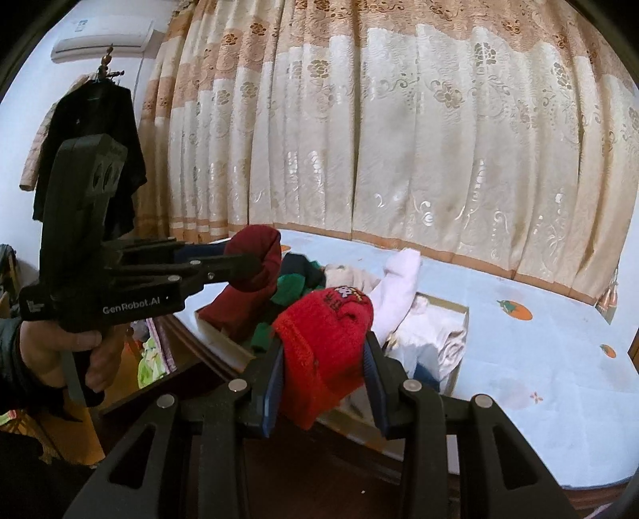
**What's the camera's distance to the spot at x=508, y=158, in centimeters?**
about 42.3 centimeters

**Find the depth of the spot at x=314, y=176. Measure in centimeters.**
about 75.4 centimeters

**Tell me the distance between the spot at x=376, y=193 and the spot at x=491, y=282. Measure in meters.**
about 0.401 meters

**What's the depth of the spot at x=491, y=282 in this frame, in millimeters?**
about 499 millimeters

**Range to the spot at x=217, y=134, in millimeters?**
about 857 millimeters

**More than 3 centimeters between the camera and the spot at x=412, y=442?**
yes

